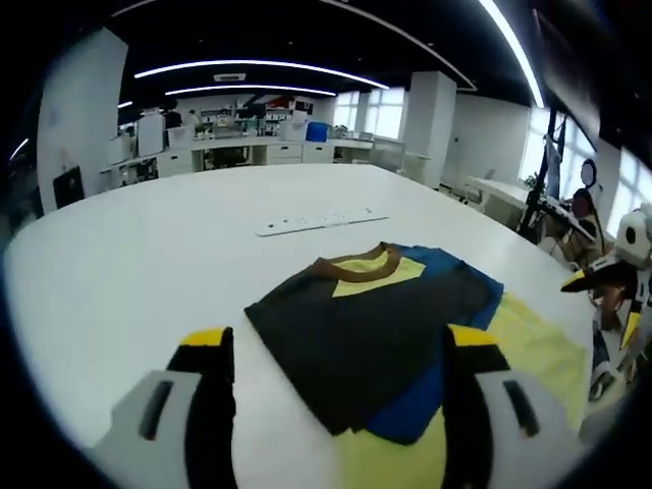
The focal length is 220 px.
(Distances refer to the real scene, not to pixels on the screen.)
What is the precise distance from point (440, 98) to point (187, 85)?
6058mm

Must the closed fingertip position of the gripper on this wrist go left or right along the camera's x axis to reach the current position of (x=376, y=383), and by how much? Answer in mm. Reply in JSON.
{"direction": "right", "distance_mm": 37}

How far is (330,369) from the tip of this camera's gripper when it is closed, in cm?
7.1

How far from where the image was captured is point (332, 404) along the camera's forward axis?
0.427ft

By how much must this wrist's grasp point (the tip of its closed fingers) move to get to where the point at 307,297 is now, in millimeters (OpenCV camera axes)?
(-30, 16, 113)

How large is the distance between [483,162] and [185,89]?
24.420 ft

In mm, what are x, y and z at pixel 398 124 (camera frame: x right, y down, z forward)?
(1596, -2898, 4712)

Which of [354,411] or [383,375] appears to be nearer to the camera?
[354,411]

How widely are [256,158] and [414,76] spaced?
11.900ft

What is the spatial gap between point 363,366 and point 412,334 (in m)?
0.068

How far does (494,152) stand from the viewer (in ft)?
10.495

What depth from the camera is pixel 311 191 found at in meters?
0.596

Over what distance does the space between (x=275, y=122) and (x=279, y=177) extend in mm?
5557

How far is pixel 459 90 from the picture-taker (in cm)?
334.5

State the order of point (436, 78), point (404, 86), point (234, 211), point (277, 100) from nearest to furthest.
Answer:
point (234, 211)
point (436, 78)
point (404, 86)
point (277, 100)

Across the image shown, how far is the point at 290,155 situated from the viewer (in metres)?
2.157

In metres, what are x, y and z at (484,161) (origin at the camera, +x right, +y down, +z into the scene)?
(3.077, -1.617, 3.450)

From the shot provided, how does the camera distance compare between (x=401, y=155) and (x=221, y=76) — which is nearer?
(x=401, y=155)

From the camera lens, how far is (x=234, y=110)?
474.3 cm

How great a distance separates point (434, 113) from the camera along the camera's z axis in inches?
127.04

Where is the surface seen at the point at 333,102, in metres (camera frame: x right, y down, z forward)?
(-0.063, -4.514, 6.046)

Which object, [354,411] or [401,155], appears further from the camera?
[401,155]

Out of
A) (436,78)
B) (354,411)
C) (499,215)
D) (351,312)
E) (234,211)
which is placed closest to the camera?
(354,411)

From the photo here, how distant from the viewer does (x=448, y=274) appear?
0.300 m

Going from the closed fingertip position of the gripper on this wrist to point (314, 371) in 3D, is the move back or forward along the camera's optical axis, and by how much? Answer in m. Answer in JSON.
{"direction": "forward", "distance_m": 0.033}

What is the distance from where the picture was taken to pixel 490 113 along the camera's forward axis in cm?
300.0

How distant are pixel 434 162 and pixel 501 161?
1.486 m
